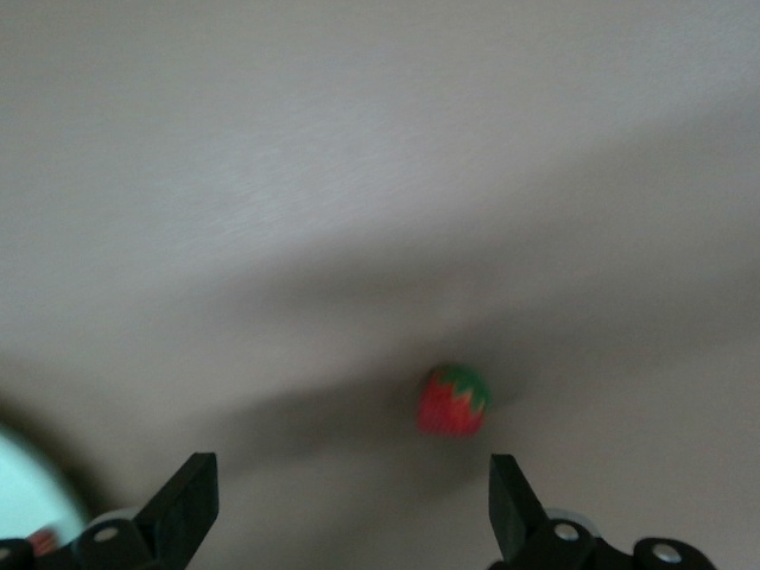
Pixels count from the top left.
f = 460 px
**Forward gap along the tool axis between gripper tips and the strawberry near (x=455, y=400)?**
1.7 in in the pointing direction.

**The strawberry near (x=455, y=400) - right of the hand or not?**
Yes

